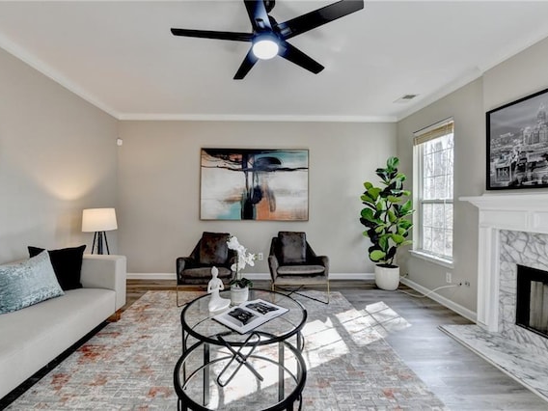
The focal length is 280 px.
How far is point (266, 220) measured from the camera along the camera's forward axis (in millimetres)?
4666

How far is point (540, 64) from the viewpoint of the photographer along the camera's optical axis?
7.88ft

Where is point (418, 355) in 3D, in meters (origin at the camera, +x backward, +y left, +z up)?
(-2.42, -1.25, -1.30)

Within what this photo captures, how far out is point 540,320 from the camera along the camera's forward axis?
246cm

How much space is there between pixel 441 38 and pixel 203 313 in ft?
10.3

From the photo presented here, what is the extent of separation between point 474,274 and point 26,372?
4096mm

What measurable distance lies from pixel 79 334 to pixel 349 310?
2.77 meters

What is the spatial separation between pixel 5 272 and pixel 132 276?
8.51ft

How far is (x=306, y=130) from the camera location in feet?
15.5

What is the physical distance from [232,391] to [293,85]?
324 centimetres

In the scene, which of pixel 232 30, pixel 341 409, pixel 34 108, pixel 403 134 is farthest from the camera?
pixel 403 134

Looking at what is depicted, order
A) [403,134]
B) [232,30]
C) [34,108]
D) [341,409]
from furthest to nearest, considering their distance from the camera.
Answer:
[403,134] > [34,108] > [232,30] > [341,409]

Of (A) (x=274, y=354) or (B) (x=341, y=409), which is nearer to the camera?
(B) (x=341, y=409)

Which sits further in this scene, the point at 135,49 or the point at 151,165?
the point at 151,165

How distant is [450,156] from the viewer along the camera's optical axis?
143 inches

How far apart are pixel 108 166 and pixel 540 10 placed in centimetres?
521

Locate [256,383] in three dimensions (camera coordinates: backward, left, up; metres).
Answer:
(-1.99, 0.13, -1.28)

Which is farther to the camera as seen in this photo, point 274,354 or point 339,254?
point 339,254

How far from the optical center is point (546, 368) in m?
2.20

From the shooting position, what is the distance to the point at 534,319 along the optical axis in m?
2.51

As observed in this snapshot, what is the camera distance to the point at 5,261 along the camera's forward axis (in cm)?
253

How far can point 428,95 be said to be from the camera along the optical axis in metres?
3.87

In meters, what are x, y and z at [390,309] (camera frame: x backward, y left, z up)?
(-3.43, -1.43, -1.28)
